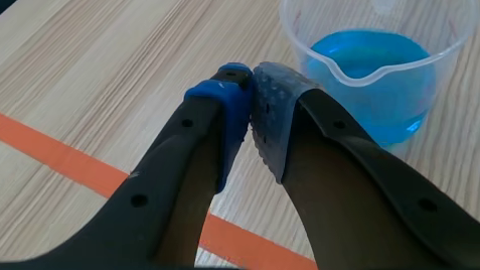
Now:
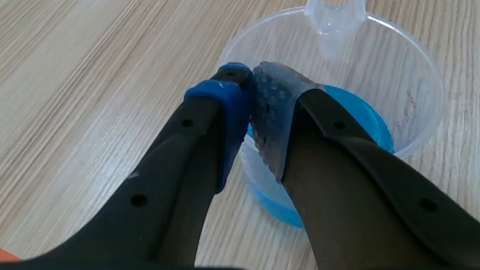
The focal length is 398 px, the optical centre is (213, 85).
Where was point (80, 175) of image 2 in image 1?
[161, 109]
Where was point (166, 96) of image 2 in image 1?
[234, 47]
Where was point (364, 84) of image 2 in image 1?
[413, 23]
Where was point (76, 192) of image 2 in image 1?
[159, 121]
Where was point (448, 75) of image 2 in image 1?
out of view
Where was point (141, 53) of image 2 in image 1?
[212, 14]
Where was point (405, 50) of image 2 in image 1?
out of view
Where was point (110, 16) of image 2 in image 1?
out of view
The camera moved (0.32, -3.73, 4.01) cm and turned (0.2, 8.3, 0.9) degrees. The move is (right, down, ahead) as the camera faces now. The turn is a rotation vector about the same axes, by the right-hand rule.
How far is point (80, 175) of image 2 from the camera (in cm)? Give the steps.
Match in image 1: (161, 109)
Lens distortion: small
With the camera's turn undone = (161, 109) rotated by (-0.2, -8.3, -0.9) degrees = (101, 112)
Parallax in y = 112 - 175 = -63 px
Pixels from centre = 112 - 85 = 27 px
Depth = (focal length × move down - pixels from centre × move ahead) / parallax = (398 × (-3.73) - 27 × 4.01) / (-63) = (-1484.54 - 108.27) / (-63) = -1592.81 / (-63) = 25.3 cm
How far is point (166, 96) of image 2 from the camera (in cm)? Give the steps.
Match in image 1: (234, 47)
Lens distortion: small
With the camera's turn undone = (234, 47) rotated by (-0.2, -8.3, -0.9) degrees = (176, 48)
Parallax in y = 48 - 96 = -48 px
Pixels from centre = 48 - 85 = -37 px
Depth = (focal length × move down - pixels from centre × move ahead) / parallax = (398 × (-3.73) - (-37) × 4.01) / (-48) = (-1484.54 - (-148.37)) / (-48) = -1336.17 / (-48) = 27.8 cm
